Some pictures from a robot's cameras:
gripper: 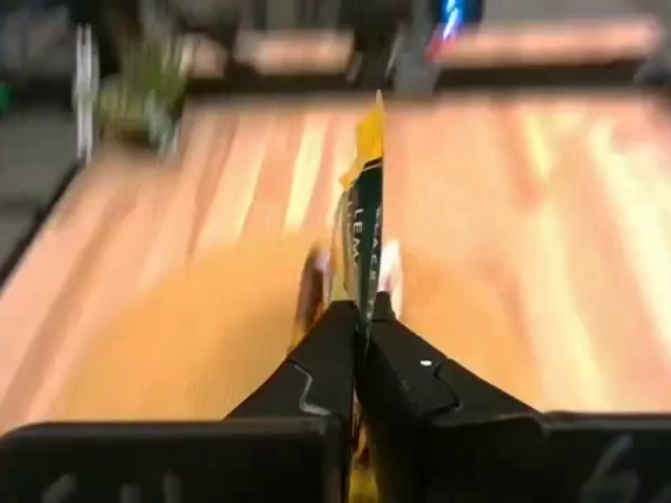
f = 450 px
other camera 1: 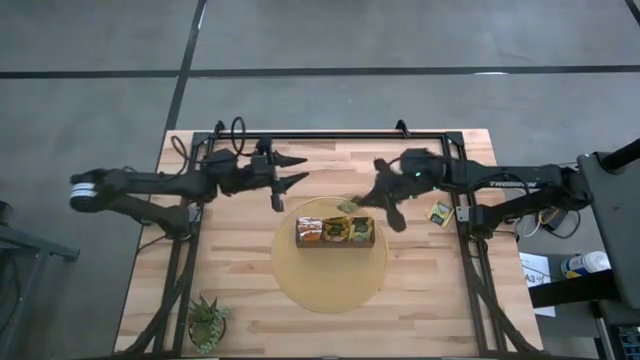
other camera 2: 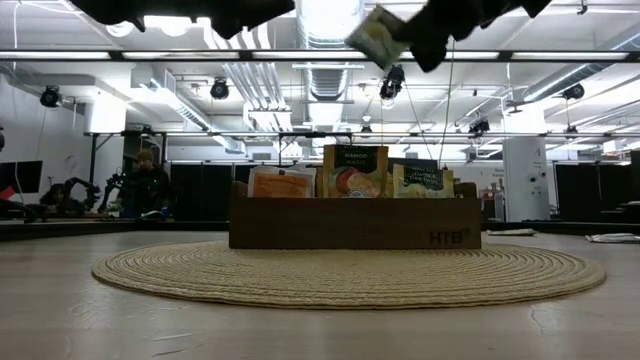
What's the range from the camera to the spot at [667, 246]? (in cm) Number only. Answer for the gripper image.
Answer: 42.0
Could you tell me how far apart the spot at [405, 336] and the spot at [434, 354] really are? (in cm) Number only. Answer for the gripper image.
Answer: 0.9
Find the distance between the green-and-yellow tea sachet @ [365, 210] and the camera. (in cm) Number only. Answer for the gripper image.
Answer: 10.1
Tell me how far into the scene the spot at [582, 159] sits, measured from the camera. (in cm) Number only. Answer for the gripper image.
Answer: 50.6
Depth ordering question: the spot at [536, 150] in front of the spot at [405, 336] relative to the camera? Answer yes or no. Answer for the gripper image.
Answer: No.
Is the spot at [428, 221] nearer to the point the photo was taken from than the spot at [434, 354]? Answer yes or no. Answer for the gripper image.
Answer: No.
